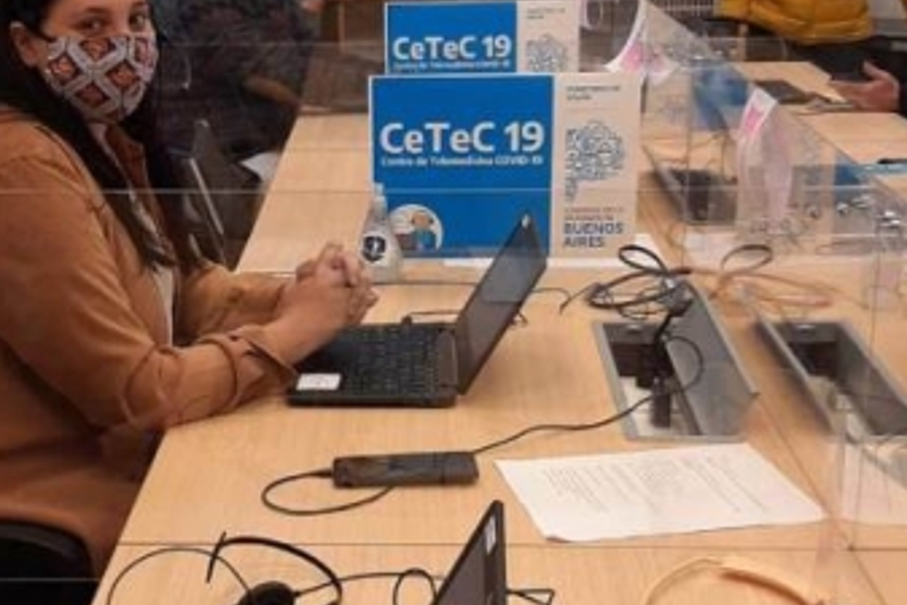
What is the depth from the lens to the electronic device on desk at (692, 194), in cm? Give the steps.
Edge pixels: (654, 177), (735, 194)
Real size parallel to the image plane ≈ 14.0 cm
Size in the image = √((735 − 654)² + (194 − 177)²) = 83 px
Focal length ≈ 1530 px
Depth = focal length × real size ÷ size in the image = 1530 × 14.0 ÷ 83 = 258.1 cm
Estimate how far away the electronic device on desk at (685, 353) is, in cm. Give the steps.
Edge pixels: (684, 285), (745, 426)
Real size parallel to the image plane ≈ 19.8 cm
Size in the image = √((745 − 684)² + (426 − 285)²) = 154 px
Depth = focal length × real size ÷ size in the image = 1530 × 19.8 ÷ 154 = 196.7 cm
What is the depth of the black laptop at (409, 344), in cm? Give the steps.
Edge pixels: (289, 403), (542, 242)
Real size parallel to the image plane ≈ 38.9 cm
Size in the image = √((542 − 289)² + (403 − 242)²) = 300 px
Depth = focal length × real size ÷ size in the image = 1530 × 38.9 ÷ 300 = 198.4 cm
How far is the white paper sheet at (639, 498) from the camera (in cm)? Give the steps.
Edge pixels: (521, 506), (796, 484)
Real size parallel to the image plane ≈ 28.9 cm
Size in the image = √((796 − 521)² + (506 − 484)²) = 276 px
Depth = focal length × real size ÷ size in the image = 1530 × 28.9 ÷ 276 = 160.2 cm
